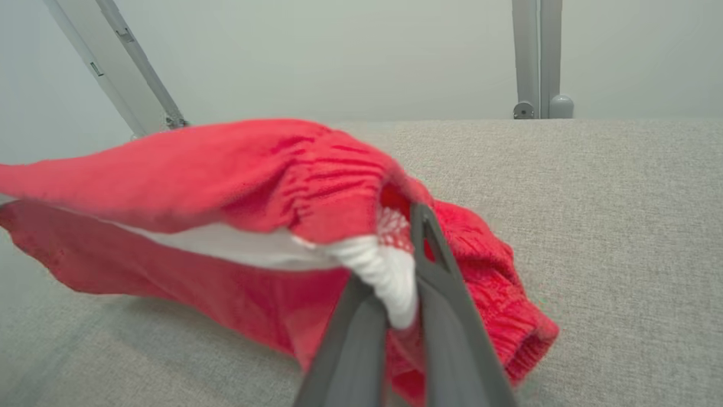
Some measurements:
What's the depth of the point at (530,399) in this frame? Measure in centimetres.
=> 17.3cm
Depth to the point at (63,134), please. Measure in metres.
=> 0.879m
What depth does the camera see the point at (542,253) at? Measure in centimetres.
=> 22.8cm
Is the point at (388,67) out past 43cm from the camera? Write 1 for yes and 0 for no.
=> 1
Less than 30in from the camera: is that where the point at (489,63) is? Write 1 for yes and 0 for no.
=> 1
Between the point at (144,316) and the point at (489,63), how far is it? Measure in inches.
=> 22.3in
